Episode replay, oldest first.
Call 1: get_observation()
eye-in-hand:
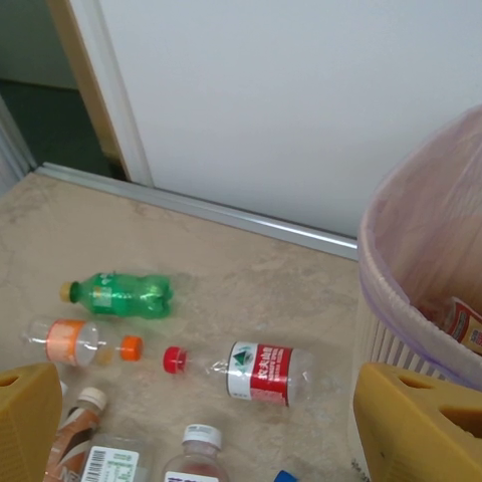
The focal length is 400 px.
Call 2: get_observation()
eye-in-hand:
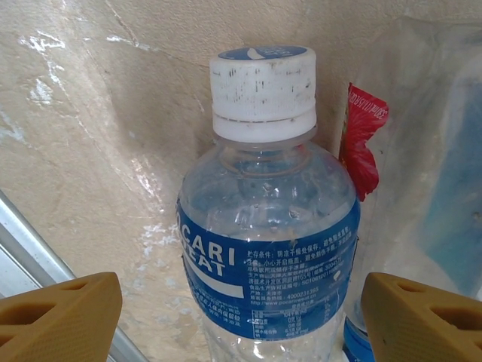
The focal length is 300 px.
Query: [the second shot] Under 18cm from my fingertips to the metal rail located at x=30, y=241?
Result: yes
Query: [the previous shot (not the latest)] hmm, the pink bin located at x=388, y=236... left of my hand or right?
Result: right
